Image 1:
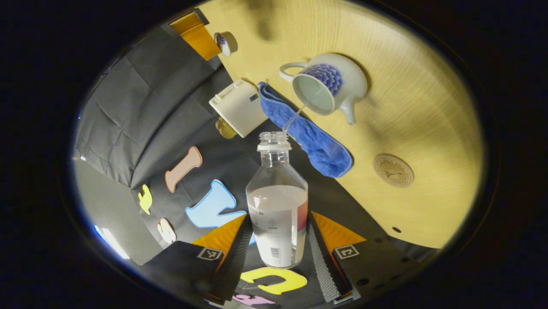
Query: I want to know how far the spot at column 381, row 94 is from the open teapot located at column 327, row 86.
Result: I'd say 9.2 cm.
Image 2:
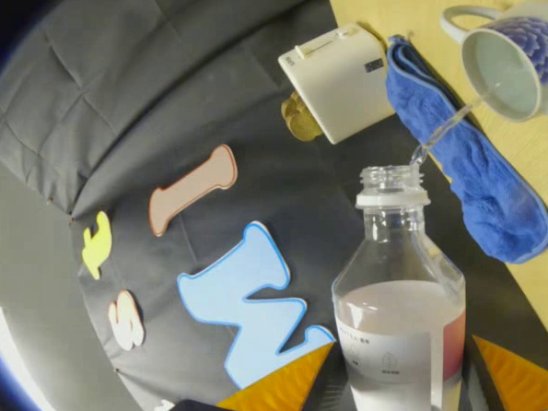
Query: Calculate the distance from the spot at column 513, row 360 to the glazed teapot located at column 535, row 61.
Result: 14.7 cm
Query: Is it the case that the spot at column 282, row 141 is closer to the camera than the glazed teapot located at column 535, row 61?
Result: No.
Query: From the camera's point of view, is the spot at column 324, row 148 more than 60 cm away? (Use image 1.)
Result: No.
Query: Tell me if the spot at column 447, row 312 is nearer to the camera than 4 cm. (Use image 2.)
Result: No.
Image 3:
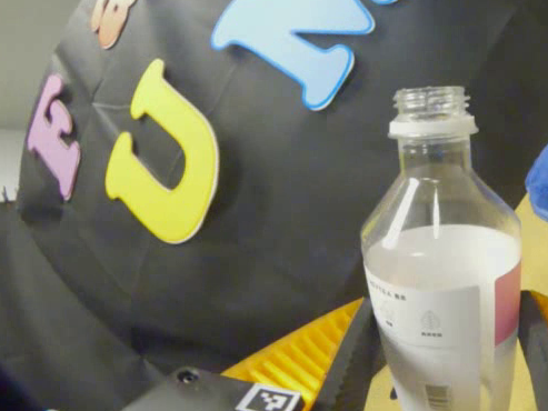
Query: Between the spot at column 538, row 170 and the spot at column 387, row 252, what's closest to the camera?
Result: The spot at column 387, row 252 is closest.
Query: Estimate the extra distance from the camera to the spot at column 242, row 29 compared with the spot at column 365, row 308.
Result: The gap is 47.0 cm.
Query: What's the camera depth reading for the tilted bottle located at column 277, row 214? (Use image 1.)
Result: Looks like 9.9 cm.
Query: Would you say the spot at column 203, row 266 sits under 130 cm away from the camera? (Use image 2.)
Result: Yes.
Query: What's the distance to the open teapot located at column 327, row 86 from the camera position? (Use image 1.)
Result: Close to 10.4 cm.
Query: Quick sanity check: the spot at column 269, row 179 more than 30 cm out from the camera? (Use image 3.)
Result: Yes.
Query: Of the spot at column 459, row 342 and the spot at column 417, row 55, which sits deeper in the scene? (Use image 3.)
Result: The farther one is the spot at column 417, row 55.
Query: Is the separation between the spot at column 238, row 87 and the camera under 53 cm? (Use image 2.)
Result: No.
